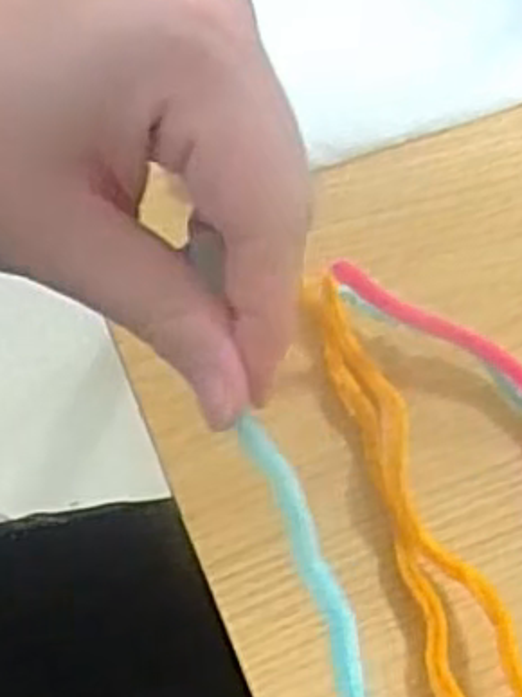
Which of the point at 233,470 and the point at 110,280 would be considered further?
the point at 233,470

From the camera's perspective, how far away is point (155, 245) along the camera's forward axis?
24.2 cm

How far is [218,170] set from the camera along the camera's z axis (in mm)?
216

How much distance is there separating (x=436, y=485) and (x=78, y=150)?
0.549ft

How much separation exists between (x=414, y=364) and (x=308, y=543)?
0.487 ft

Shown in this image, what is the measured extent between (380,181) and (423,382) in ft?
0.286

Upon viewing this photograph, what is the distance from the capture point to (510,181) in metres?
0.397

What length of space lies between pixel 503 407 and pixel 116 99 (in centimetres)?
18.5

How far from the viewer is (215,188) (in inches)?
8.61

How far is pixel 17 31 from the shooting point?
22.3cm

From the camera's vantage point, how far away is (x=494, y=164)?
402mm

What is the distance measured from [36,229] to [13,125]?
0.022m

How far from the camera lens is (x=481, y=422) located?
34.7 cm

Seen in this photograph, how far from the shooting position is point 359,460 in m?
0.340

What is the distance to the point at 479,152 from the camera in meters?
0.406

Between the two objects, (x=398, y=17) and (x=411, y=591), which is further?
(x=398, y=17)

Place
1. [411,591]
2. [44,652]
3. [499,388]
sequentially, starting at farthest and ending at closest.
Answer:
[44,652] → [499,388] → [411,591]

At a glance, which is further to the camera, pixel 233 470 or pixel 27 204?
pixel 233 470

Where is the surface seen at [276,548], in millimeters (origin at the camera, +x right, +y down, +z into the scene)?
(5, 63, 329)

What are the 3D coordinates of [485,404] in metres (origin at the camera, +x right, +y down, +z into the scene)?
(0.076, 0.019, 0.350)

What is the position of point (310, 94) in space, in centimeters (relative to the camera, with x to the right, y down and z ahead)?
(2.4, -11.6, 50.4)

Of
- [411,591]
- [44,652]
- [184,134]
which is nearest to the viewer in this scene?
[184,134]
